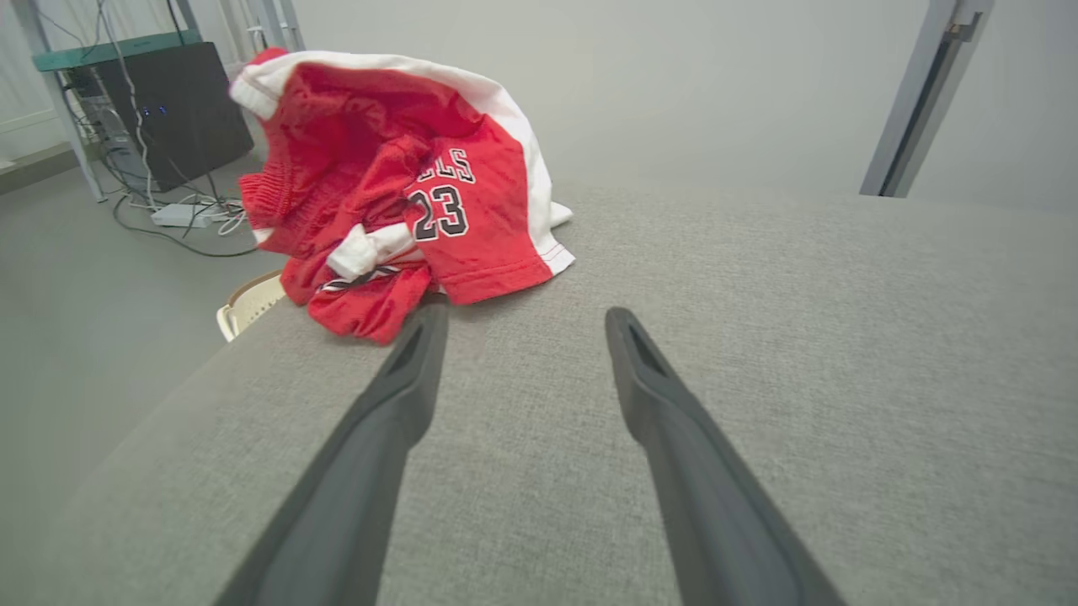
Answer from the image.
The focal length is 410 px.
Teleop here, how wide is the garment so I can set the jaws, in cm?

18.9

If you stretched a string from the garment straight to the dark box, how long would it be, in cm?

149.1

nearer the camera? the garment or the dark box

garment

